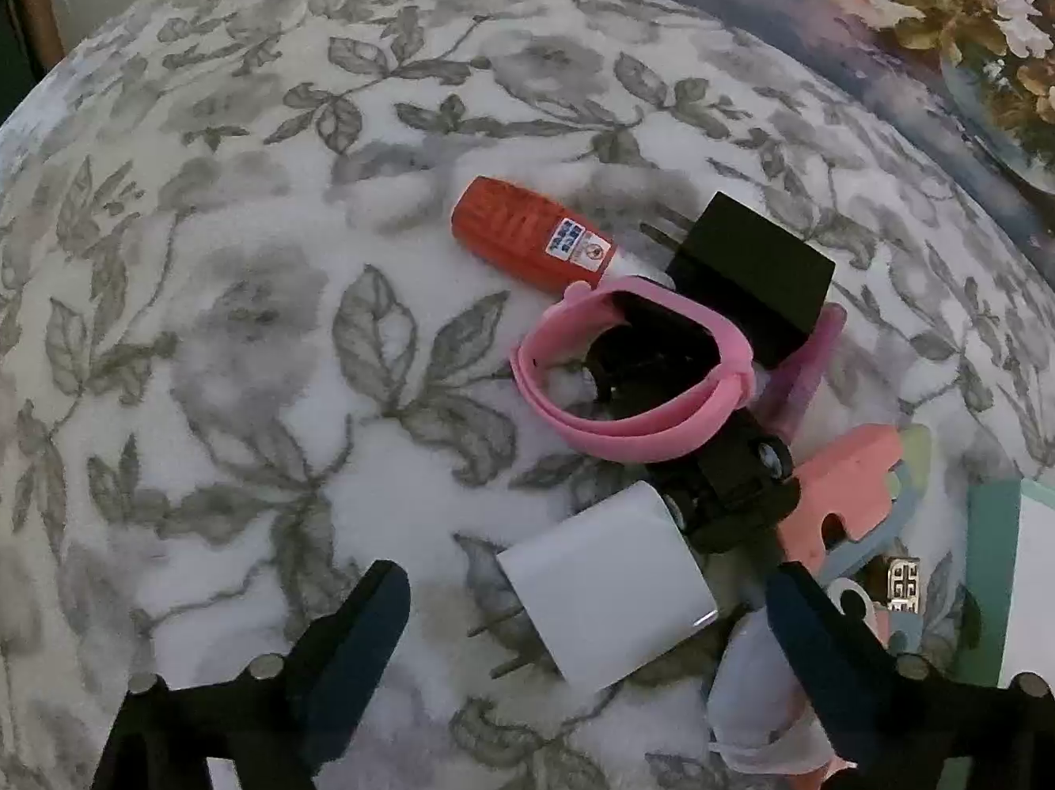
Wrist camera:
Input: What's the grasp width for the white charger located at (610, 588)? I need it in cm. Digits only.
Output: 4.0
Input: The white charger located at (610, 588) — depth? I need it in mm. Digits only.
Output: 109
